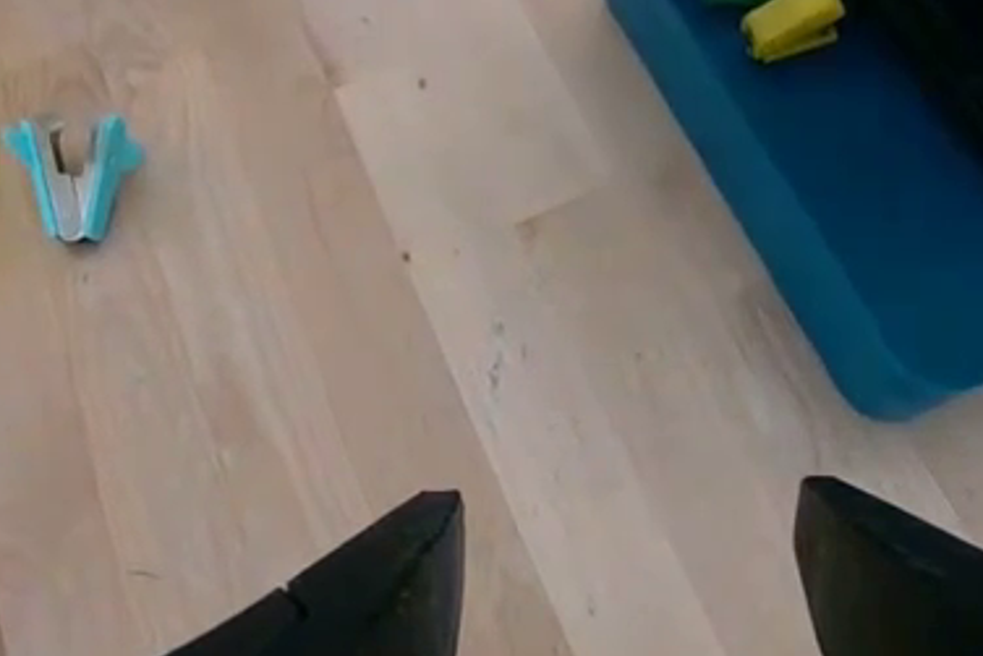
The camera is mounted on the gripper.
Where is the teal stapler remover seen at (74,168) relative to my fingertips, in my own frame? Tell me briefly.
Looks like 212 millimetres left, 9 millimetres up and 269 millimetres forward.
